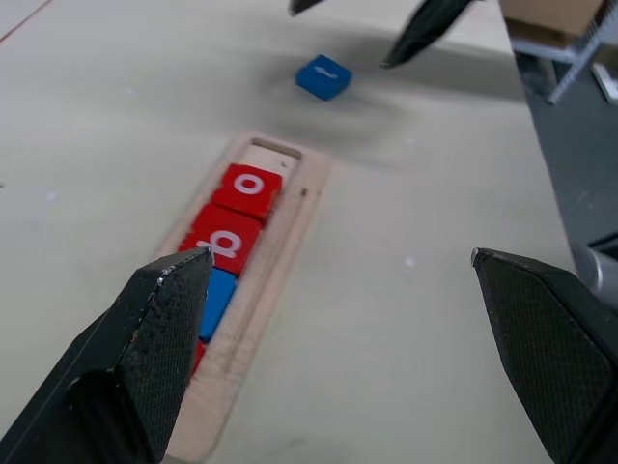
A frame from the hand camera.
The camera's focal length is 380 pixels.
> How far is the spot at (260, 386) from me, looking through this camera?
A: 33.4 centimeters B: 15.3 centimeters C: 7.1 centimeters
B
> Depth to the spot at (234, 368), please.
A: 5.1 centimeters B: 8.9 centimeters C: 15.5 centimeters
C
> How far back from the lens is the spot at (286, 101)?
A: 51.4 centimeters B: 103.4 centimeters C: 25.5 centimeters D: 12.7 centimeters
C
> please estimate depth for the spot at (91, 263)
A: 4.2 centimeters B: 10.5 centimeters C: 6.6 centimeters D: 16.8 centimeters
D
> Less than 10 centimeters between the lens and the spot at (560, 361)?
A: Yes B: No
A
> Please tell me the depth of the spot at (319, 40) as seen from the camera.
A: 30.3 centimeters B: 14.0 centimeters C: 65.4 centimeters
A
